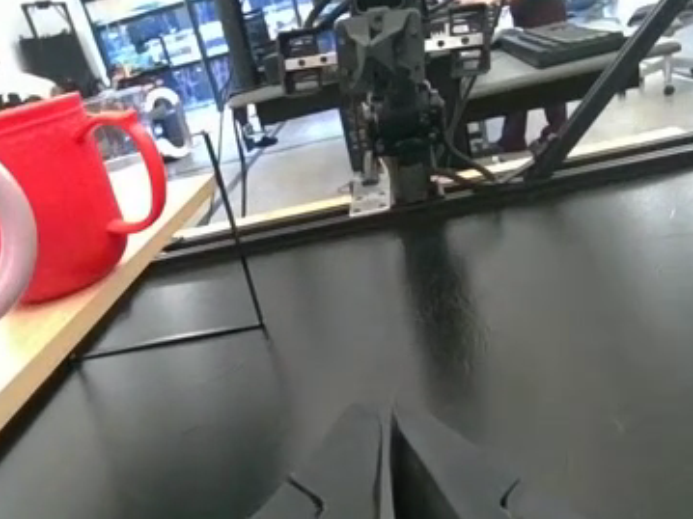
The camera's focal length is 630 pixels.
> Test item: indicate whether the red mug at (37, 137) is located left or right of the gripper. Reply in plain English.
Compared with the jaws, the red mug at (37, 137) is off to the left.
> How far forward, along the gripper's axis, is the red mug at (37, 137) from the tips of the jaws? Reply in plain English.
In the gripper's forward direction, the gap from the tips to the red mug at (37, 137) measures 0.202 meters.
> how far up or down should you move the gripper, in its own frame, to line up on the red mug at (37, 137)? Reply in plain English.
The up/down offset of the red mug at (37, 137) from the tool axis, in the tool frame, is 0.039 meters up.
